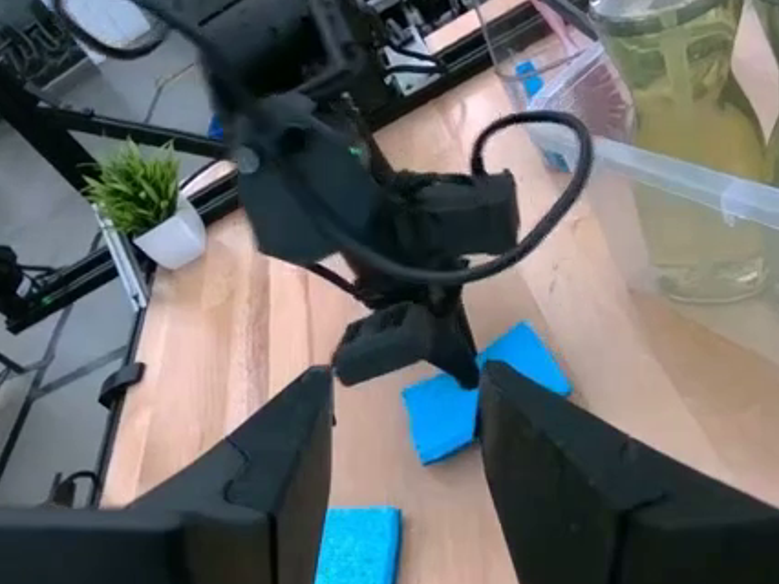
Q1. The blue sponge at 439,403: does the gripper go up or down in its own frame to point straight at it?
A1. Down

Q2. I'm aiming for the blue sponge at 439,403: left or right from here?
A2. Right

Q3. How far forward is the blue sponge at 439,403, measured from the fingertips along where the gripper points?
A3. 0.250 metres

